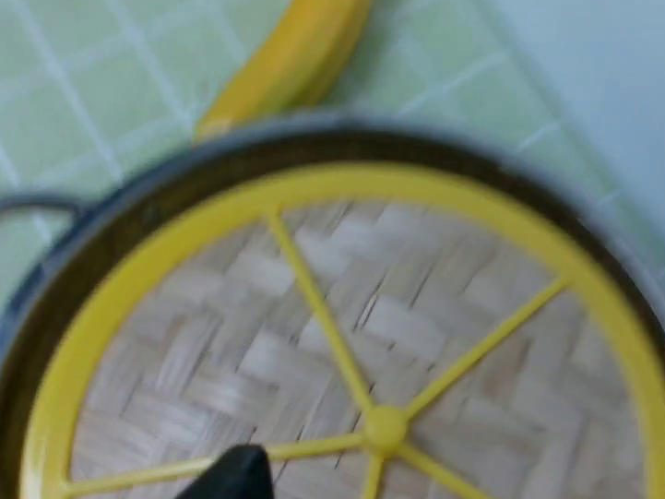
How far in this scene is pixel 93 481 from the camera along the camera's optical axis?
259 millimetres

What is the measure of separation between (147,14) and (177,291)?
227 millimetres

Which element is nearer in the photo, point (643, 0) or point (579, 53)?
point (643, 0)

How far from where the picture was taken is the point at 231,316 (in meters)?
0.28

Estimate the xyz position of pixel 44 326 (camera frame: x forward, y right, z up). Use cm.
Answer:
(28.2, -9.1, -2.5)

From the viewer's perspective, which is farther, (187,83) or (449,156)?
(187,83)

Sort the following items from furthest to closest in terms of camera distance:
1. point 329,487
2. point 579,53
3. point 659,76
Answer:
point 579,53 → point 659,76 → point 329,487

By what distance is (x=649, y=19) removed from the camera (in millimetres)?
352

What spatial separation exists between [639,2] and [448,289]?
6.41 inches

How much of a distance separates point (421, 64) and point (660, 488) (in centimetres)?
26.9

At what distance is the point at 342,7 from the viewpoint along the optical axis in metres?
0.43

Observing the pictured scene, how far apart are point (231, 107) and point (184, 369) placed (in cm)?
16.3

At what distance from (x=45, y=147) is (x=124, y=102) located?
43mm

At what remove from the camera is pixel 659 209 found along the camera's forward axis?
40.9 cm

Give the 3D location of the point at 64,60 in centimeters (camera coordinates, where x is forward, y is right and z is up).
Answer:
(44.7, -13.2, 9.4)

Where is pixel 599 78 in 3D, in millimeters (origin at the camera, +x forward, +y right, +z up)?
(402, 130, 84)

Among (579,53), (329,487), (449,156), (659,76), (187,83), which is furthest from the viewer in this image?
(187,83)

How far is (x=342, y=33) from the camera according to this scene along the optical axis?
0.42 m

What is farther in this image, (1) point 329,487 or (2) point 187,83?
(2) point 187,83

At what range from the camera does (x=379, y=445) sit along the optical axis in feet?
0.85

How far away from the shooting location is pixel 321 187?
0.999ft

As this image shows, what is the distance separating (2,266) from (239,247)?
16.2 centimetres

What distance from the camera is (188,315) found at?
0.922 feet
